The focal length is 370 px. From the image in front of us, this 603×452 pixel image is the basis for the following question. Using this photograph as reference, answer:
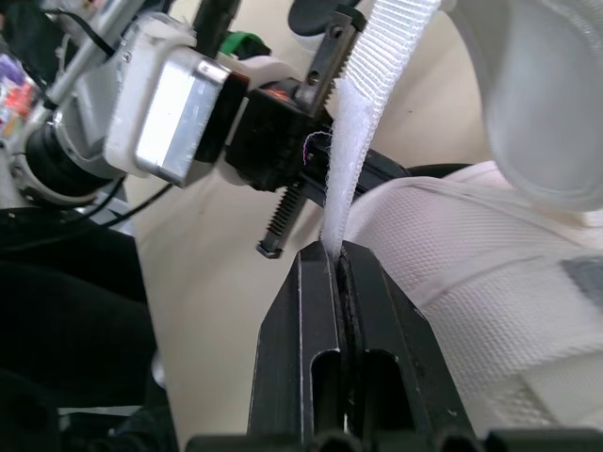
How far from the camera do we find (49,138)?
23.4 cm

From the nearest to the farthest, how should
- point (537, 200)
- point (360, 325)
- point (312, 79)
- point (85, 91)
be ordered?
point (360, 325) < point (537, 200) < point (312, 79) < point (85, 91)

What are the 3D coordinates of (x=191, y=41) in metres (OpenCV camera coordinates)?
(-0.033, -0.058, 0.111)

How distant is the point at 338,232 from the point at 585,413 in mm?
70

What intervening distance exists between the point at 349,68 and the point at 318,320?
54mm

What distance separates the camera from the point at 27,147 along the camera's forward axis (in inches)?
9.61

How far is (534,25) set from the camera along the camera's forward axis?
0.085 m

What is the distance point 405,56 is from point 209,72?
0.056 metres

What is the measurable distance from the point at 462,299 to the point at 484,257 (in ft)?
0.058

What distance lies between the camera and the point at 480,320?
76 millimetres

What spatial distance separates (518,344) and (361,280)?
3.4 centimetres

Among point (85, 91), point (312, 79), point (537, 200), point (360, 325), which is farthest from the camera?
point (85, 91)

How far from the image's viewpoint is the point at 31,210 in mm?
271

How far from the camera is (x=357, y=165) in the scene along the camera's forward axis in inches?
3.09

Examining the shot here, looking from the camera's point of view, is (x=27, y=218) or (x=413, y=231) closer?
(x=413, y=231)

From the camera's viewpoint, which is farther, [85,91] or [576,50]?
[85,91]

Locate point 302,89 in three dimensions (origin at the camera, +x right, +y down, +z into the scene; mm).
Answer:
(1, -59, 154)

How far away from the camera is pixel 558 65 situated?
0.284 ft

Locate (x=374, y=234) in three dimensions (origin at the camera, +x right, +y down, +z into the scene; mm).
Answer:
(22, 2, 111)

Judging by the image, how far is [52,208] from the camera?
0.901 feet

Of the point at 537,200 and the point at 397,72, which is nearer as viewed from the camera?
the point at 397,72

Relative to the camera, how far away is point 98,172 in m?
0.245

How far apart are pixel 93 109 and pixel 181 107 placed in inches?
5.79
